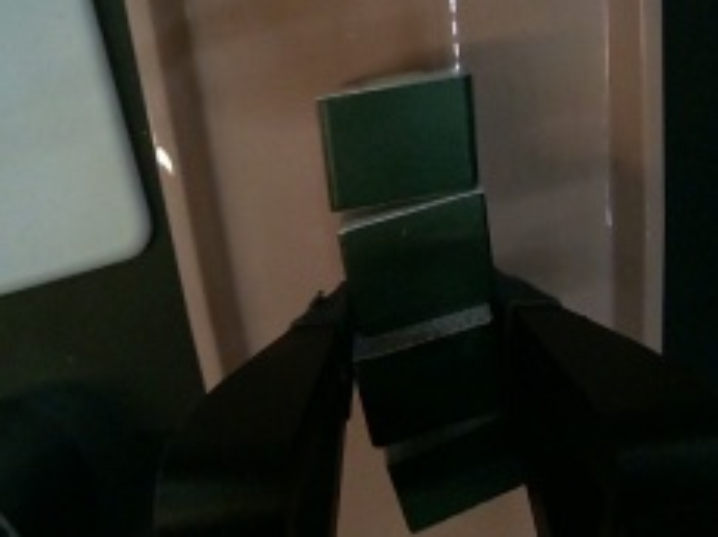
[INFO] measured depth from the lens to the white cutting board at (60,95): 149mm
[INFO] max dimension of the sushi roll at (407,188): 33mm
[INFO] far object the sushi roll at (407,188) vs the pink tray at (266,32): the pink tray
